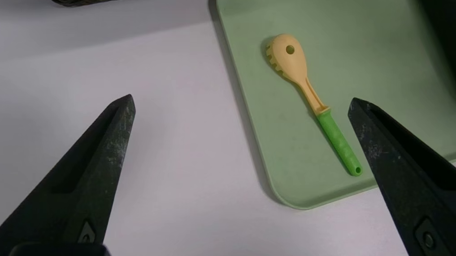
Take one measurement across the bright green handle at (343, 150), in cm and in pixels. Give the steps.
True span ≈ 7.5 cm
Edges: (322, 112), (357, 175)
Span in pixels = sqrt((357 - 322)^2 + (175 - 112)^2) = 72 px
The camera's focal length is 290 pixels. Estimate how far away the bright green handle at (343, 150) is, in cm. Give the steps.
Distance = focal length * true span / span in pixels = 290 * 7.5 / 72 = 30.2 cm
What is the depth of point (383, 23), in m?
0.354
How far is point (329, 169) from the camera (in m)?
0.305
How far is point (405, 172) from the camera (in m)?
0.087
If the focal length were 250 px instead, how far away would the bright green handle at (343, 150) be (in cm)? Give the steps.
Distance = focal length * true span / span in pixels = 250 * 7.5 / 72 = 26.0 cm
